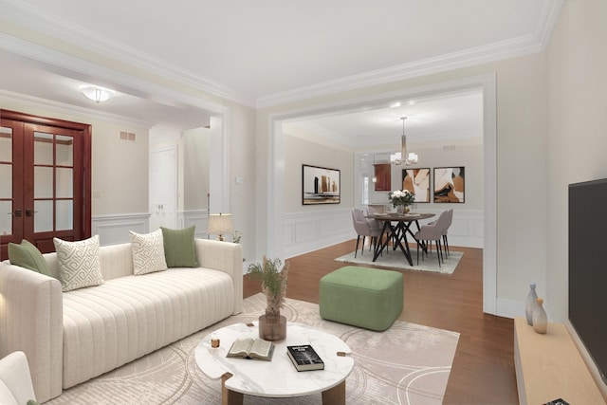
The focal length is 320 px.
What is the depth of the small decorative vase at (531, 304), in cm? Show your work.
Endpoints: (535, 283), (527, 323)
Actual span ~ 26.0 cm
Apparent span = sqrt((535 - 527)**2 + (323 - 283)**2) = 41 px
Distance from the camera = focal length * actual span / apparent span = 320 * 26.0 / 41 = 202.9 cm
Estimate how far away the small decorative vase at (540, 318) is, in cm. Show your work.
Endpoints: (540, 297), (540, 334)
Actual span ~ 22.1 cm
Apparent span = 334 - 297 = 37 px
Distance from the camera = focal length * actual span / apparent span = 320 * 22.1 / 37 = 191.1 cm
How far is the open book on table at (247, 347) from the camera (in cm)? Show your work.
Endpoints: (230, 346), (274, 350)
Actual span ~ 24.3 cm
Apparent span = sqrt((274 - 230)**2 + (350 - 346)**2) = 44 px
Distance from the camera = focal length * actual span / apparent span = 320 * 24.3 / 44 = 176.7 cm
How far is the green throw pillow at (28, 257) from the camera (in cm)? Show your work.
Endpoints: (7, 253), (48, 267)
Actual span ~ 30.6 cm
Apparent span = sqrt((48 - 7)**2 + (267 - 253)**2) = 43 px
Distance from the camera = focal length * actual span / apparent span = 320 * 30.6 / 43 = 227.7 cm
